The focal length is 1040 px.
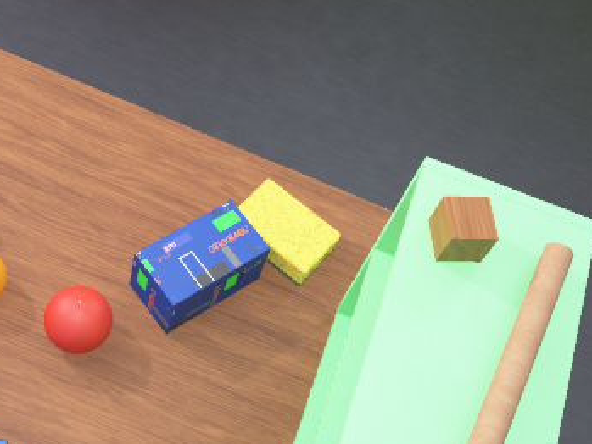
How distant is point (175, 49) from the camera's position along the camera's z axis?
217.6 cm

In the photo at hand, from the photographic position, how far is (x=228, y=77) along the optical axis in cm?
217.0

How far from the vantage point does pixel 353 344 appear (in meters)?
0.972

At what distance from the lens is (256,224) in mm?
1162

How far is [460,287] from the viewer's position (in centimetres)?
85.1

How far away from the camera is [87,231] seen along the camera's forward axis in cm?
115.1

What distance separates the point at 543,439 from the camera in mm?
799

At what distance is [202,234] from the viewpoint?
1096mm

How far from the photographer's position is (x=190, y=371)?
109.4 centimetres
